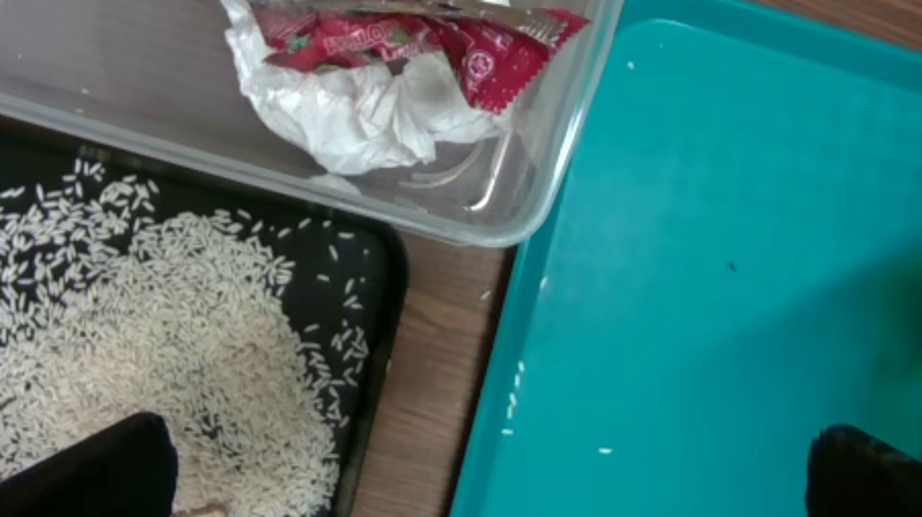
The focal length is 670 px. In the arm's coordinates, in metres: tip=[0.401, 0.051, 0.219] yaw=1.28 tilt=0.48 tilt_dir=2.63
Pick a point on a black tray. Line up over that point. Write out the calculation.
Black tray: at (31, 154)
Spot straight below the gripper: (436, 293)
Error right in the image ≈ -0.182 m
Error up in the image ≈ 0.061 m
Image right, in the arm's axes = (cos(yaw), sin(yaw)) = (cos(1.28), sin(1.28)) = (0.287, 0.958)
Image up, in the arm's axes = (-sin(yaw), cos(yaw)) = (-0.958, 0.287)
Move = error right × image right + error up × image up = -0.182 × (0.287, 0.958) + 0.061 × (-0.958, 0.287) = (-0.111, -0.157) m
Target = tip + move = (0.401, 0.051) + (-0.111, -0.157) = (0.290, -0.106) m
Distance to move = √((-0.111)² + (-0.157)²) = 0.192 m
Lined up already (within 0.02 m)? 0.192 ≥ 0.02, so no
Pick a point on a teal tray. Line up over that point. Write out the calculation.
Teal tray: at (730, 276)
Spot straight below the gripper: (436, 293)
Error right in the image ≈ 0.145 m
Error up in the image ≈ 0.008 m
Image right, in the arm's axes = (cos(yaw), sin(yaw)) = (cos(1.28), sin(1.28)) = (0.287, 0.958)
Image up, in the arm's axes = (-sin(yaw), cos(yaw)) = (-0.958, 0.287)
Move = error right × image right + error up × image up = 0.145 × (0.287, 0.958) + 0.008 × (-0.958, 0.287) = (0.034, 0.141) m
Target = tip + move = (0.401, 0.051) + (0.034, 0.141) = (0.435, 0.192) m
Distance to move = √(0.034² + 0.141²) = 0.145 m
Lined up already (within 0.02 m)? 0.145 ≥ 0.02, so no
